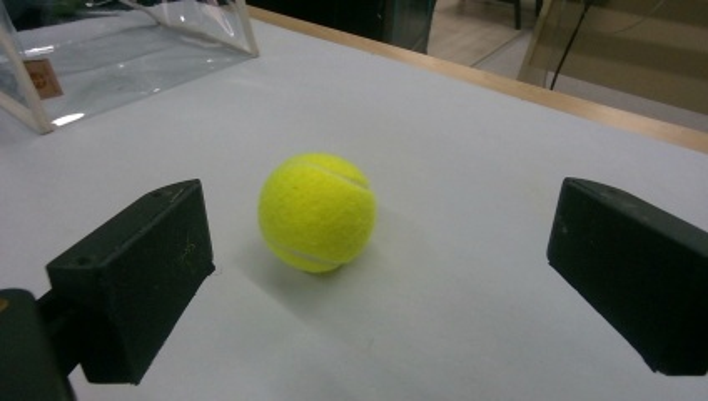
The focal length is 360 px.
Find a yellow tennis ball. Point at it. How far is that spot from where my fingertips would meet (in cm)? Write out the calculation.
Where the fingertips would meet: at (382, 221), depth ≈ 11.2 cm
Yellow tennis ball: at (319, 211), depth ≈ 17.3 cm
Ahead = object depth − fingertip depth = 17.3 − 11.2 = 6.1 cm
Right of the fingertips ≈ -2.5 cm
Down from the fingertips ≈ -0.1 cm
Straight-line distance = √(ahead² + right² + down²) = √(6.1² + (-2.5)² + (-0.1)²) = 6.6 cm
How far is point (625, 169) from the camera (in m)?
0.298
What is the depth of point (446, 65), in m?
0.466
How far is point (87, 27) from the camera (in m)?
0.537
